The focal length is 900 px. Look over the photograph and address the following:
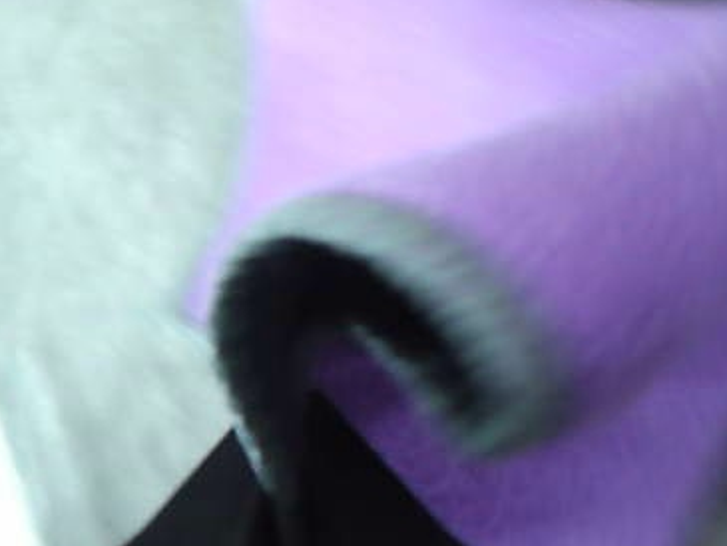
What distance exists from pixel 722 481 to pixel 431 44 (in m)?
0.098

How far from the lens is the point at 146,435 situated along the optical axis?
0.962 feet

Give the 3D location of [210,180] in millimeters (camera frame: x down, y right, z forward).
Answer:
(-30, -49, 285)

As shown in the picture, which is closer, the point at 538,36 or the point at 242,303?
the point at 242,303

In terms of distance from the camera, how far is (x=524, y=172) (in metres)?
0.134

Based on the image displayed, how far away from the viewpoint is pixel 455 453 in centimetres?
14.0

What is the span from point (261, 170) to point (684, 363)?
0.419ft

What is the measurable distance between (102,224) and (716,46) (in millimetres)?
258

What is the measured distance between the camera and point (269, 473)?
0.331ft

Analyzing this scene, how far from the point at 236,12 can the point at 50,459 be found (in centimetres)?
18.9

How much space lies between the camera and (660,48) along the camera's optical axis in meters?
0.149

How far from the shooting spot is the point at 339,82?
8.24 inches

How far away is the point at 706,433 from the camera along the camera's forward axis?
5.64 inches

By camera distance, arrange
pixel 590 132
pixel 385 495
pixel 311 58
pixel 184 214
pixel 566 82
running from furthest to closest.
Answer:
pixel 184 214
pixel 311 58
pixel 566 82
pixel 590 132
pixel 385 495

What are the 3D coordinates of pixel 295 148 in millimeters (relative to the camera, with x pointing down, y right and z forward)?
(-31, -17, 224)

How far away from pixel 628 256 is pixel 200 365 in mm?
171

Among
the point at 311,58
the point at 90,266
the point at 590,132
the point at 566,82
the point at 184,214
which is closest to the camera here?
the point at 590,132

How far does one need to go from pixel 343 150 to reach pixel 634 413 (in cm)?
9.6

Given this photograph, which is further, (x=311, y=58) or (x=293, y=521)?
(x=311, y=58)

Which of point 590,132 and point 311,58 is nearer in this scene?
point 590,132

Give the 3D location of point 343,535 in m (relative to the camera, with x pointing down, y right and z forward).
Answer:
(0.025, -0.002, 0.088)

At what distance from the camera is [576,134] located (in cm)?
13.8

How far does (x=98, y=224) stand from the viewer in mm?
351
